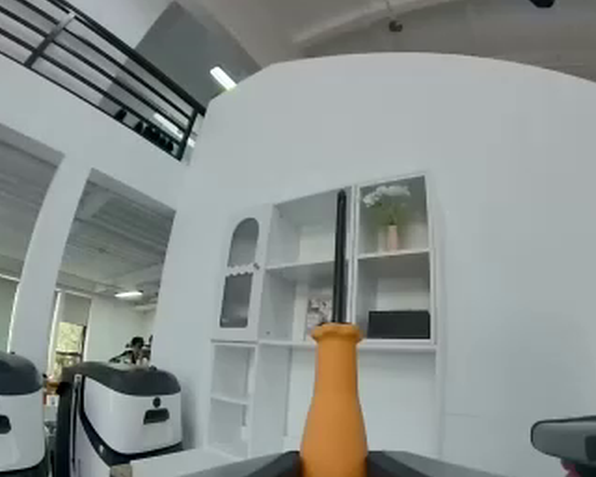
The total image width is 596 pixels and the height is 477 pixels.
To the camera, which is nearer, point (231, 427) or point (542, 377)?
point (542, 377)

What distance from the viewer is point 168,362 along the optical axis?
1.676 meters

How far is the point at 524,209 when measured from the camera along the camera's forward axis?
93.0 centimetres

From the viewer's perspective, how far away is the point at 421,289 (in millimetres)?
1025

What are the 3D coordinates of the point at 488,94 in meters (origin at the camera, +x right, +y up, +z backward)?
(0.913, 0.781, -1.231)

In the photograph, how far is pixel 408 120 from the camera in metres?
1.411

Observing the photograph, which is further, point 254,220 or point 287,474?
point 254,220

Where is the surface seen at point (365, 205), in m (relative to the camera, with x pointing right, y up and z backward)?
(0.252, 0.128, -1.064)

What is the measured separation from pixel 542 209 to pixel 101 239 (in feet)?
13.466

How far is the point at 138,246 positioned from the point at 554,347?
4025 mm

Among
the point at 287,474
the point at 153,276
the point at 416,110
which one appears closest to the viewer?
the point at 287,474

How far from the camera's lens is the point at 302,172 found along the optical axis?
5.389 feet

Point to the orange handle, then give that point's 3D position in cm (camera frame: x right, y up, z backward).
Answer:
[332, 451], at (1.2, -7.9, -8.4)

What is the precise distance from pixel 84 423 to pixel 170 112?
266.4 centimetres

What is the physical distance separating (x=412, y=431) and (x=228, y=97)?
2970 mm

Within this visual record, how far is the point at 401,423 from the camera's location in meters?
0.847

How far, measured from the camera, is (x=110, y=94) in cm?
213.2

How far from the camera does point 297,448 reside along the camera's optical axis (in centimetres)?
99.4
